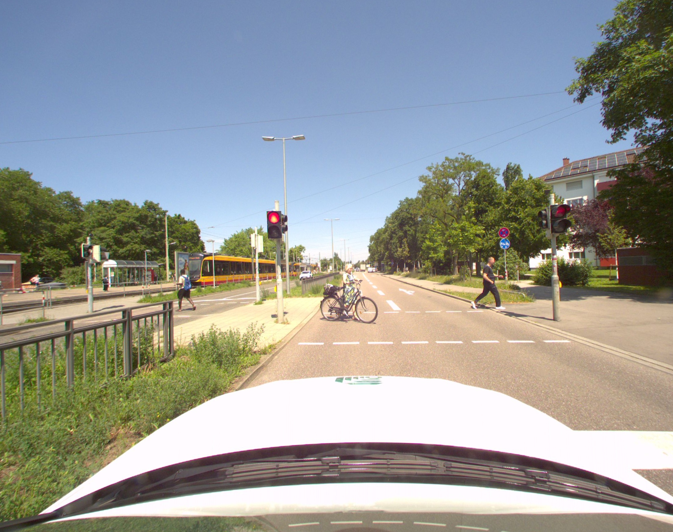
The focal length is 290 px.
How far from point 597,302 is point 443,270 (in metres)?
33.5

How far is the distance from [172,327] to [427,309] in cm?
795

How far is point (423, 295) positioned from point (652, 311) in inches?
340

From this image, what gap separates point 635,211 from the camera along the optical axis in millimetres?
10914

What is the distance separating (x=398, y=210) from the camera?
62.0 m

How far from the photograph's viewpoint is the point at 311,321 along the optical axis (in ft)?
27.3

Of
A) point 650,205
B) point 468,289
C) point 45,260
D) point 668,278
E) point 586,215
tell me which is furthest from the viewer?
point 45,260

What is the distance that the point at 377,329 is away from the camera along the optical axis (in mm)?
7026

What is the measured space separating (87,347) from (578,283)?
852 inches

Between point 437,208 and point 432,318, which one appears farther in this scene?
point 437,208

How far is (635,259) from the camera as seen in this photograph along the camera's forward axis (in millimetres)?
16799

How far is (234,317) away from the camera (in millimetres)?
9002

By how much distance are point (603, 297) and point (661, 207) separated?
3.93m

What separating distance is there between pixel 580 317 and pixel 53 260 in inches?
3347

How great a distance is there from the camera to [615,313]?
24.3 ft

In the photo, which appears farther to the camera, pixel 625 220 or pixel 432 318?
pixel 625 220

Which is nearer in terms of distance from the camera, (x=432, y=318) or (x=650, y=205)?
(x=432, y=318)

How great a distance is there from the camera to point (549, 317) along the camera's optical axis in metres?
7.70

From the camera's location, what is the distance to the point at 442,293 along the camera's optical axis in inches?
612

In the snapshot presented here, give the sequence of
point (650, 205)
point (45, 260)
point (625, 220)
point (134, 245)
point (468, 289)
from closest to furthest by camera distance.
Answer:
point (650, 205), point (625, 220), point (468, 289), point (134, 245), point (45, 260)

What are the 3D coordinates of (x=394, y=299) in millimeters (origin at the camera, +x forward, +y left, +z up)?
(13435, -2777, -1576)

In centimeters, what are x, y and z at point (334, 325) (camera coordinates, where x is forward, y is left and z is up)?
(777, 2, -159)

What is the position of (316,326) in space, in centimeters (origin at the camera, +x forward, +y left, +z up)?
(766, 50, -158)
